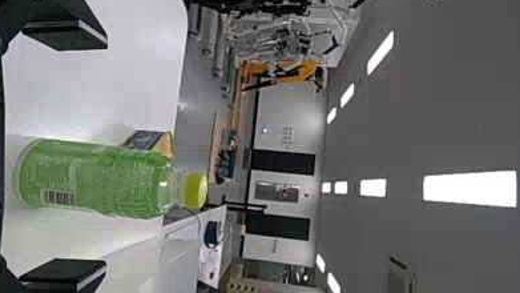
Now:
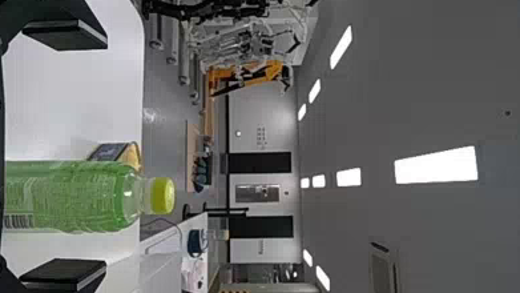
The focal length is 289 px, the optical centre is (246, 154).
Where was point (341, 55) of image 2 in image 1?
[379, 60]
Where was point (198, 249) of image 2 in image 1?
[214, 241]
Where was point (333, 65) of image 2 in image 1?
[369, 71]
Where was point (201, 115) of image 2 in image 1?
[230, 108]
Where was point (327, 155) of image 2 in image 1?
[352, 161]
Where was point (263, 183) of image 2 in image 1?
[284, 182]
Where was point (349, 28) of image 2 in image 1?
[391, 34]
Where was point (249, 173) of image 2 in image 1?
[271, 171]
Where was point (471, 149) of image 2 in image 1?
[512, 175]
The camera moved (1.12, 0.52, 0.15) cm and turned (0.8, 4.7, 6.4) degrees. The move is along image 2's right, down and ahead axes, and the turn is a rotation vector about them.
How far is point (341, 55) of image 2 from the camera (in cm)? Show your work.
Match in image 1: (379, 60)
Lens distortion: small
Corrected for the turn = (379, 60) rotated by (-0.8, -4.7, -6.4) degrees = (340, 55)
Disparity in x = 340 - 341 = -1 px, too small to triangulate
Depth ~ 553.2 cm
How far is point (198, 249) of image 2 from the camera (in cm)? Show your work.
Match in image 1: (214, 241)
Lens distortion: small
Corrected for the turn = (214, 241) rotated by (-0.8, -4.7, -6.4) degrees = (200, 251)
Disparity in x = 200 - 198 = 2 px, too small to triangulate
Depth ~ 144.4 cm
